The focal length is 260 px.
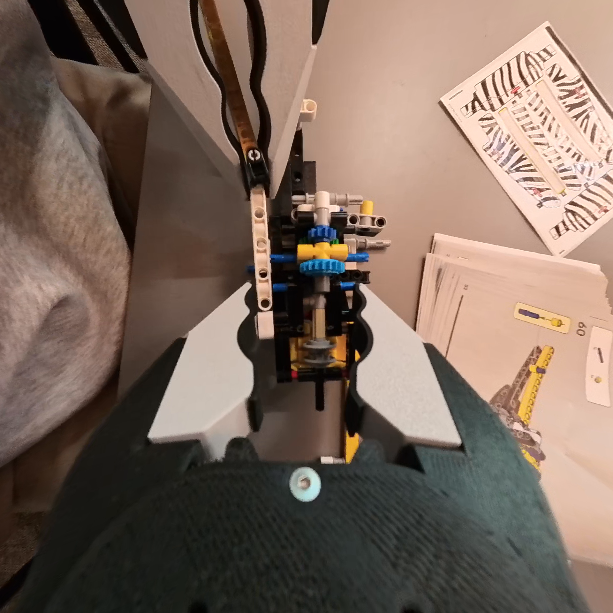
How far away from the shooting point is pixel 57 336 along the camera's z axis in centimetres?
16.0

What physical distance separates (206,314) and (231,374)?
0.108 m

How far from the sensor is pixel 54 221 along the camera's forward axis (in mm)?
150

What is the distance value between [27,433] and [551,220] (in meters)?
0.377

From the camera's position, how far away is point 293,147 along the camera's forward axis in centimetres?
15.4

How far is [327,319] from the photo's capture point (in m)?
0.140

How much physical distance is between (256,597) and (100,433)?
0.165 feet

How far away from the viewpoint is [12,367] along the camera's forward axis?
0.436ft

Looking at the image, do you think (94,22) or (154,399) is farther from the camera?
(94,22)

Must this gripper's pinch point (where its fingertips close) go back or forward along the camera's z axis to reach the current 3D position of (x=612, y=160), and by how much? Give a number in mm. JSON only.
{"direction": "forward", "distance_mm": 38}

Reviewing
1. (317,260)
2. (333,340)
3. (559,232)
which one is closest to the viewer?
(317,260)

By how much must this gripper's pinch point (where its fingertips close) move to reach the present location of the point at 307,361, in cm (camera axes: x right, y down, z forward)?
(0.1, 4.3, -1.7)

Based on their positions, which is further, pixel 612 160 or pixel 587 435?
pixel 612 160

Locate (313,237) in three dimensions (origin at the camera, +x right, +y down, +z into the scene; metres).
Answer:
(0.003, -0.033, 0.124)

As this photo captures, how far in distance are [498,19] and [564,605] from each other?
1.035ft

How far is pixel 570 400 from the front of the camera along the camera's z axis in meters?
0.175

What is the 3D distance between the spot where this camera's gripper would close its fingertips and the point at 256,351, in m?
0.061

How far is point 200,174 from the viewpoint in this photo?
177 millimetres

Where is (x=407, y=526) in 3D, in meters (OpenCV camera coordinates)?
(0.017, 0.038, 0.044)

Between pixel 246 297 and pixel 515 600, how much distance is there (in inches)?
4.27

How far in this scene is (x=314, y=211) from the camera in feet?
0.437

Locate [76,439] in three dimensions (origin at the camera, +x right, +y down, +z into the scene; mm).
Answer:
(-175, 101, 196)

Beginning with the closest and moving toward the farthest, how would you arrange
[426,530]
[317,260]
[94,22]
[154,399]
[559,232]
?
[426,530] → [154,399] → [317,260] → [559,232] → [94,22]

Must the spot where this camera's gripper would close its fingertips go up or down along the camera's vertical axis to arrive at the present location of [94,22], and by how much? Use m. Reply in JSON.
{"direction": "up", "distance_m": 0.562}

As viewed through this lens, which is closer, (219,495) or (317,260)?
(219,495)

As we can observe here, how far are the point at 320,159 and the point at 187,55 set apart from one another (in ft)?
0.342

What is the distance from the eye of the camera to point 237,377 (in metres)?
0.077
